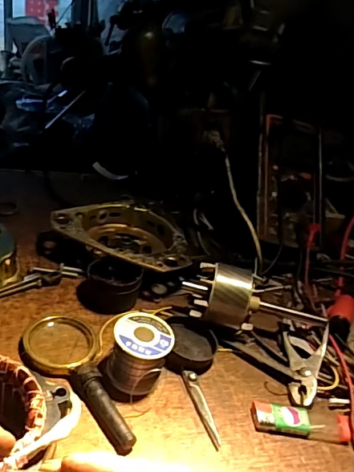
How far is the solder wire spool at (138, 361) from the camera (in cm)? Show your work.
Endpoints: (153, 314), (119, 394)
Actual size: about 7.9 cm
Size in pixels = sqrt((153 - 119)^2 + (394 - 314)^2) = 87 px
Focal length: about 450 px
Distance from the camera = focal length * actual size / size in pixels = 450 * 7.9 / 87 = 40.9 cm
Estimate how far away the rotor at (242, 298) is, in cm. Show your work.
Endpoints: (181, 282), (327, 324)
Actual size: about 16.0 cm
Size in pixels = sqrt((327 - 181)^2 + (324 - 282)^2) = 152 px
Distance from the camera = focal length * actual size / size in pixels = 450 * 16.0 / 152 = 47.4 cm
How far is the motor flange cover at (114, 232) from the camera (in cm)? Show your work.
Endpoints: (52, 211), (193, 263)
Actual size: about 18.7 cm
Size in pixels = sqrt((193 - 52)^2 + (263 - 211)^2) = 150 px
Distance from the camera = focal length * actual size / size in pixels = 450 * 18.7 / 150 = 56.1 cm
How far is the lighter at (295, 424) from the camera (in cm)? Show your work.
Endpoints: (251, 414), (349, 429)
Actual size: about 8.7 cm
Size in pixels = sqrt((349 - 251)^2 + (429 - 414)^2) = 99 px
Distance from the camera = focal length * actual size / size in pixels = 450 * 8.7 / 99 = 39.5 cm
